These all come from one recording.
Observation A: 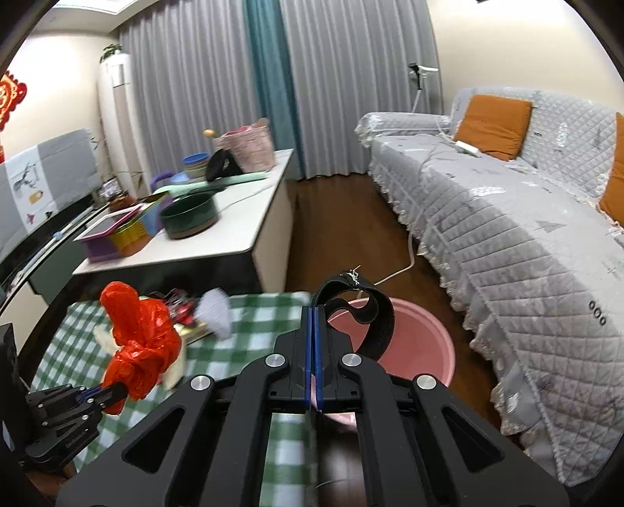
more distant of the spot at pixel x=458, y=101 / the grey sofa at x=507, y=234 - The spot at pixel x=458, y=101.
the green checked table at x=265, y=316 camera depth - 39.8 cm.
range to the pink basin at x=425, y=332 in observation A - 39.0 cm.
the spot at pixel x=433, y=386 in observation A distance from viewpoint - 6.2 cm.
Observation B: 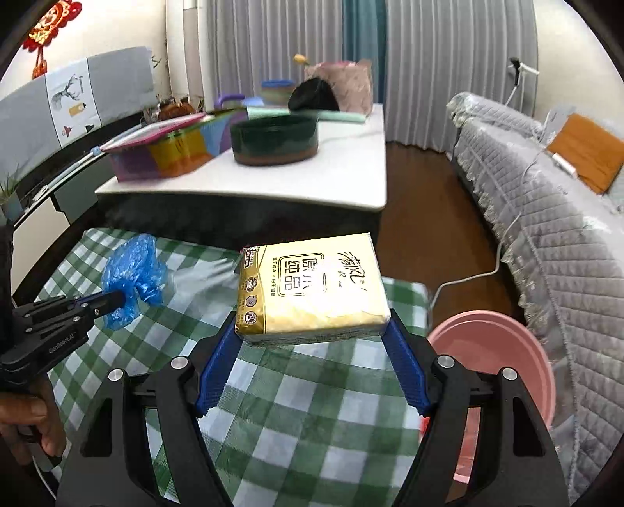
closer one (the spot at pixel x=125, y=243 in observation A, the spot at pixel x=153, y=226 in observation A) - The spot at pixel x=125, y=243 in observation A.
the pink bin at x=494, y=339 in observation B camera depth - 28.7 cm.
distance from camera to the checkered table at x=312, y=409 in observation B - 18.6 cm.
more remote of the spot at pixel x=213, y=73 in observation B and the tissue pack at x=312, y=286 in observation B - The spot at pixel x=213, y=73 in observation B.
